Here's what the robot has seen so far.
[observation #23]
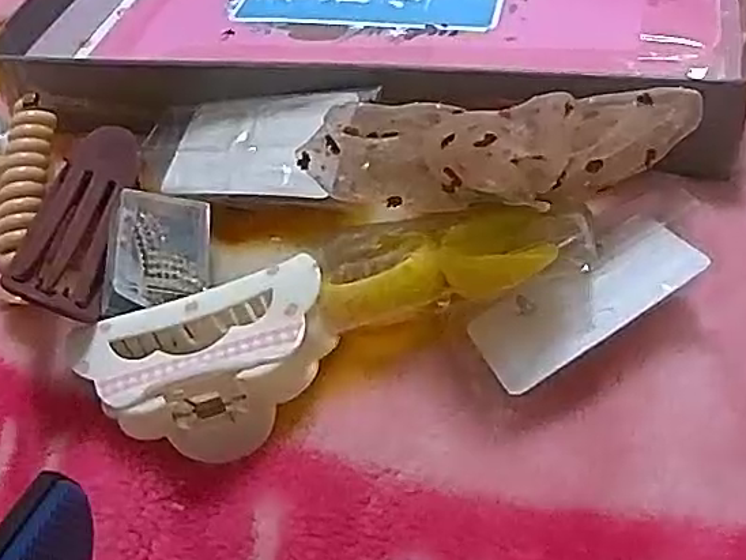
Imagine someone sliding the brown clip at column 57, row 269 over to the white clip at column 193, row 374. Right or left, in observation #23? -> Right
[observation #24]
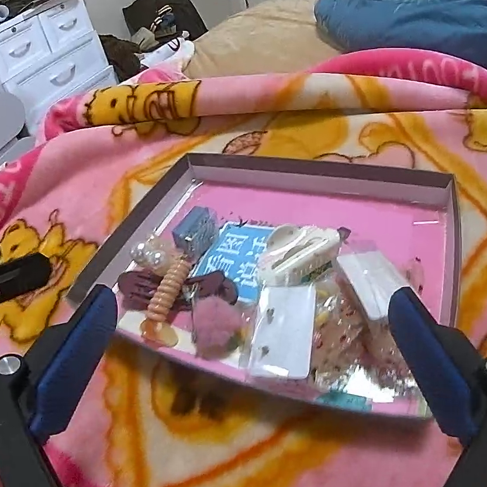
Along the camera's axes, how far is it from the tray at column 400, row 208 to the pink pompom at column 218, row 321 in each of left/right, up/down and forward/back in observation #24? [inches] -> 6.7 inches left, 3.1 inches down, 3.4 inches back
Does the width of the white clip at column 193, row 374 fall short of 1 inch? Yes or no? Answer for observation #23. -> No
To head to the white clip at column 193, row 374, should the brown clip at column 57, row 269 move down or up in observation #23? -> Down
